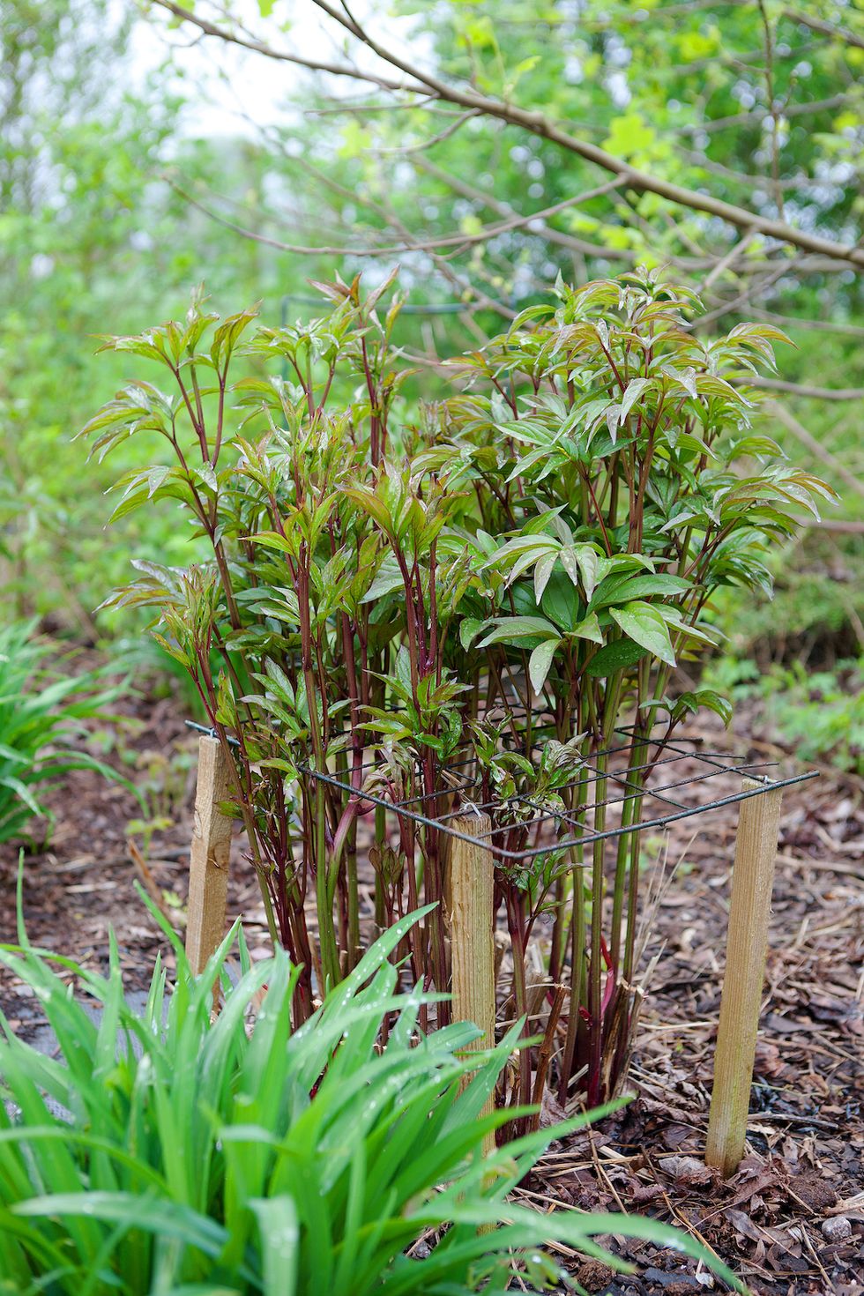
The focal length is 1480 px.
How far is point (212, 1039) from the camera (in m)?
0.92
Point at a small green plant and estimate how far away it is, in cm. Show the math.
Location: (453, 604)
Endpoints: (383, 286), (518, 1097)
Size in the image = √((518 − 383)² + (1097 − 286)²) = 822 px
Real size ≈ 60.7 cm
Depth = focal length × real size ÷ size in the image = 1480 × 60.7 ÷ 822 = 109.3 cm
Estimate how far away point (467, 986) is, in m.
1.00
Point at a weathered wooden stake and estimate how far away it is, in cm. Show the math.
Location: (744, 978)
Endpoints: (720, 1172), (756, 783)
Size in the image = √((756 − 720)² + (1172 − 783)²) = 391 px
Real size ≈ 28.9 cm
Depth = focal length × real size ÷ size in the image = 1480 × 28.9 ÷ 391 = 109.4 cm
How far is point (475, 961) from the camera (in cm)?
99.5
